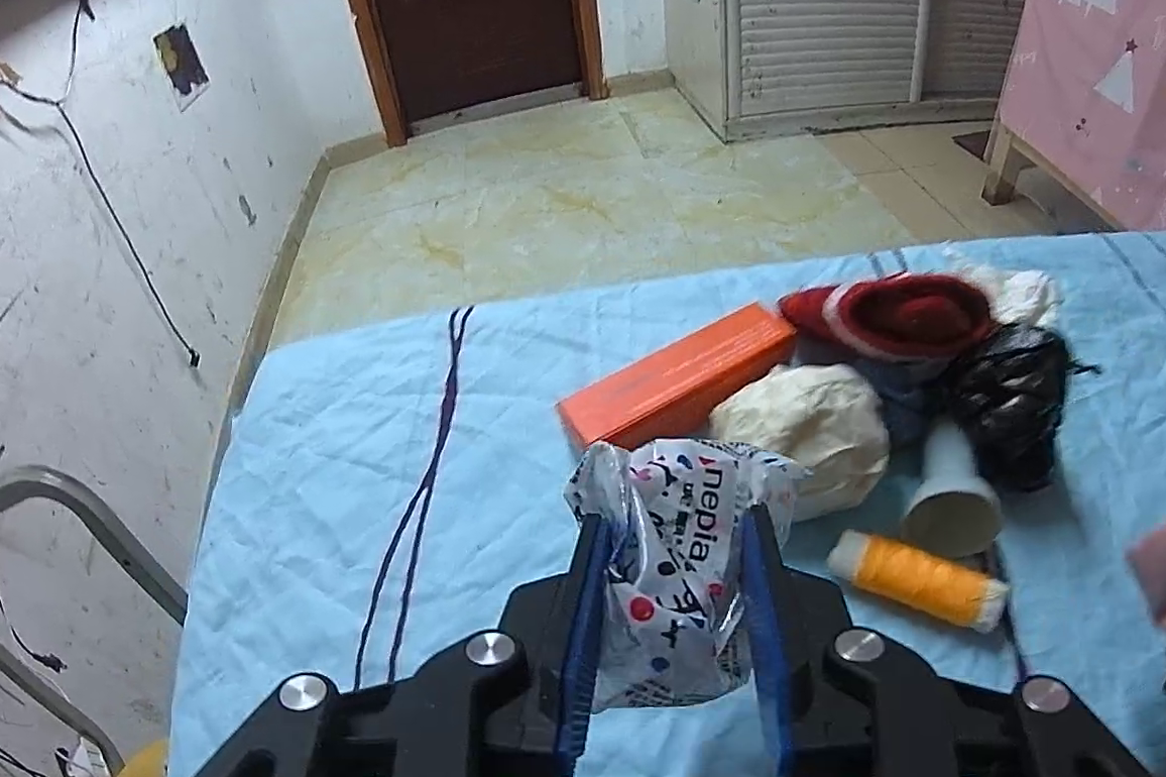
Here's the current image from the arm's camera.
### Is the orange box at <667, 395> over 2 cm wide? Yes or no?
yes

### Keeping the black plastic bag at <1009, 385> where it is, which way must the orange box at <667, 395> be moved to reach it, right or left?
right

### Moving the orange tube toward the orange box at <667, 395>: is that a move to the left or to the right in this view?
left

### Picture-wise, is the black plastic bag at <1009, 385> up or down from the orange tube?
up

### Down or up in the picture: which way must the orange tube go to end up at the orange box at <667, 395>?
up

